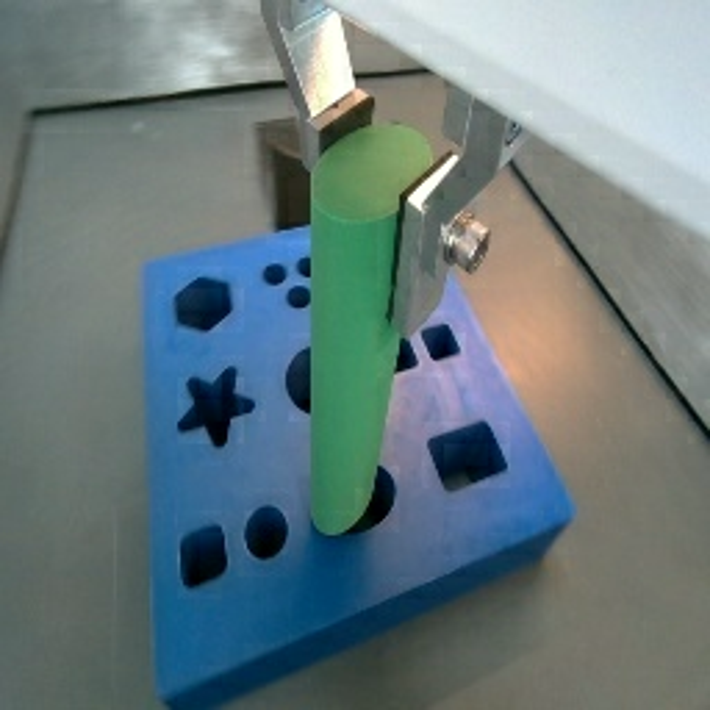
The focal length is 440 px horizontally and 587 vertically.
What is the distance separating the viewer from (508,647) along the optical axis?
0.256m

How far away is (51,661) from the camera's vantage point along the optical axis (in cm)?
23.9

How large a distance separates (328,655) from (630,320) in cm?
34.5

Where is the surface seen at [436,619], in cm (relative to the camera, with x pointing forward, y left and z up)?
(26.1, -5.4, -11.9)

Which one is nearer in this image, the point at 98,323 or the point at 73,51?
the point at 98,323

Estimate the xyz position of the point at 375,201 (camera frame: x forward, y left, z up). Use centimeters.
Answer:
(11.8, -0.8, 3.2)

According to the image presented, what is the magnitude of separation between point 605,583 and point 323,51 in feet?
0.957

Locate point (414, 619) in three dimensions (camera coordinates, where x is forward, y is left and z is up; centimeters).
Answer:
(26.0, -4.1, -11.8)

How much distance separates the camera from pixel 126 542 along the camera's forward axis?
0.897 feet

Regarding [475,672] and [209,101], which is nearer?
[475,672]

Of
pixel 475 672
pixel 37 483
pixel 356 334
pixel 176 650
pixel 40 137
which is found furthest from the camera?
pixel 40 137

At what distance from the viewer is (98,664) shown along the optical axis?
0.239m

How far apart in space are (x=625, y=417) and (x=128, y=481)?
375 millimetres

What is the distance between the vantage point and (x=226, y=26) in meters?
0.546

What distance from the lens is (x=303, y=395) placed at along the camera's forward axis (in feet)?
1.052

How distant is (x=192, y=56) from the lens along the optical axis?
54.3 centimetres

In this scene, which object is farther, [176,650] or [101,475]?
[101,475]

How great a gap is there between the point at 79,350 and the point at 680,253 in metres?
0.506

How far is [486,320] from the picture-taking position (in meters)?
0.387

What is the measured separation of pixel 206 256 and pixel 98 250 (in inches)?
5.57

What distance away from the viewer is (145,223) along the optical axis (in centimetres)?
42.5

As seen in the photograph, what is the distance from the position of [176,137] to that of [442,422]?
41.4 centimetres

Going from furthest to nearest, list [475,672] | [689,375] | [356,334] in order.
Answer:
[689,375], [475,672], [356,334]
